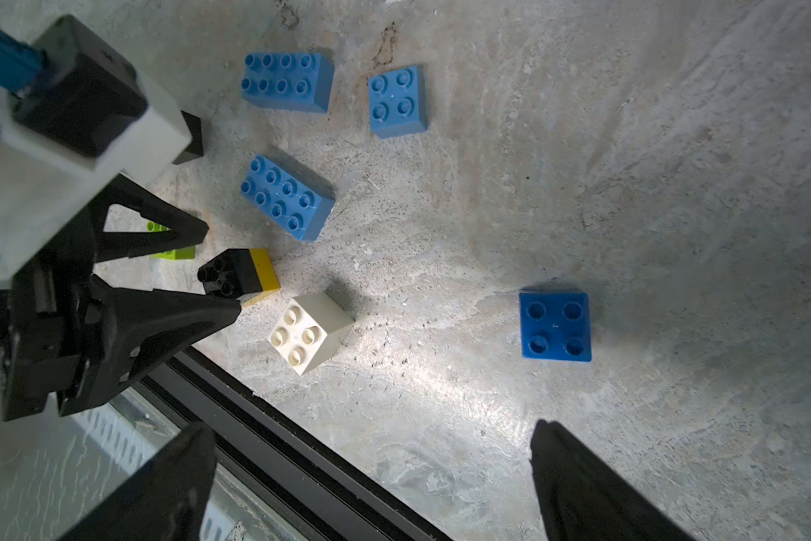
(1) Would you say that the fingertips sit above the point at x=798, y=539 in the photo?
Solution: Yes.
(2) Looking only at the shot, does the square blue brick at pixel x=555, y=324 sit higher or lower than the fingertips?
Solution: In the shot, the square blue brick at pixel x=555, y=324 appears higher than the fingertips.
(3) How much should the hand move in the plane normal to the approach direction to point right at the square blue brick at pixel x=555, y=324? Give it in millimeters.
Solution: The gripper should go 93 mm to the right and 25 mm down.
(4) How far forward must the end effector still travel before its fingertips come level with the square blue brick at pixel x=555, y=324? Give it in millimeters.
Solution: It's 78 mm.
